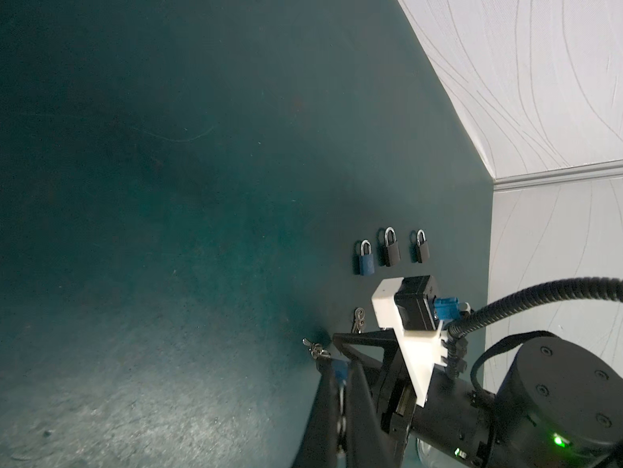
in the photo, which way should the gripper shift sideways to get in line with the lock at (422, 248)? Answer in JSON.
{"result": "right"}
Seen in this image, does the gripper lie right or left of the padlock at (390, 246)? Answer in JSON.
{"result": "left"}
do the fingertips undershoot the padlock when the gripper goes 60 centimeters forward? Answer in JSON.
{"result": false}
